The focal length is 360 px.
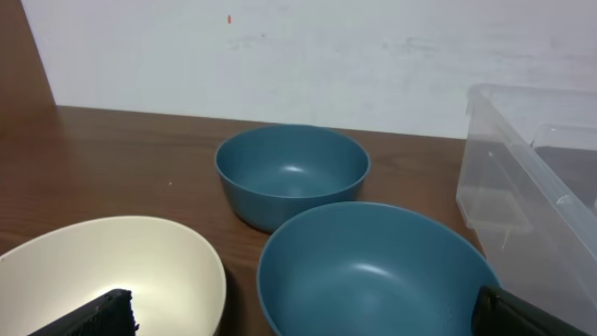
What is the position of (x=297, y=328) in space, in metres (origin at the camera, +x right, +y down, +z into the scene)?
(0.000, 0.123, 0.267)

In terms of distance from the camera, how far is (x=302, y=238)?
0.975 feet

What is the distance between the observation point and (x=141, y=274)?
0.292 meters

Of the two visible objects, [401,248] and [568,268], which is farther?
[401,248]

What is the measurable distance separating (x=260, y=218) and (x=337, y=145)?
14.5cm

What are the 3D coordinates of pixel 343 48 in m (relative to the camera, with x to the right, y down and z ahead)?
(0.070, -0.182, 0.551)

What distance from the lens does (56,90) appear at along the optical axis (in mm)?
667

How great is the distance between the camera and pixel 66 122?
2.000 feet

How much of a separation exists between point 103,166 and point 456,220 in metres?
0.458

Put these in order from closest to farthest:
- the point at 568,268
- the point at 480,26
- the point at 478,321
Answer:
the point at 478,321
the point at 568,268
the point at 480,26

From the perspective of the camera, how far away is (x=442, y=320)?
0.885 feet

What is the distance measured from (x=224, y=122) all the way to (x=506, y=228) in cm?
46.8

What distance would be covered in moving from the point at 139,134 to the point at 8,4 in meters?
0.296

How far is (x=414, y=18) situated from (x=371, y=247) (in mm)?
362

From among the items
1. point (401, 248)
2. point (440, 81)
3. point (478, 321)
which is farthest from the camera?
point (440, 81)

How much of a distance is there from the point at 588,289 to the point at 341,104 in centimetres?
45.3

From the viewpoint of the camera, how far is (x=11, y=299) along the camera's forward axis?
24.0 centimetres

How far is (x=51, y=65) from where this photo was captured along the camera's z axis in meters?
0.644

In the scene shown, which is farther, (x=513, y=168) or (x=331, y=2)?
(x=331, y=2)

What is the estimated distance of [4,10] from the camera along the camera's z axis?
56.8 centimetres

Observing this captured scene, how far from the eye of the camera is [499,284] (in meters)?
0.230

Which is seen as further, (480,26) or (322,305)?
(480,26)

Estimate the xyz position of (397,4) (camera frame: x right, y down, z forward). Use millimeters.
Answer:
(140, -231, 510)
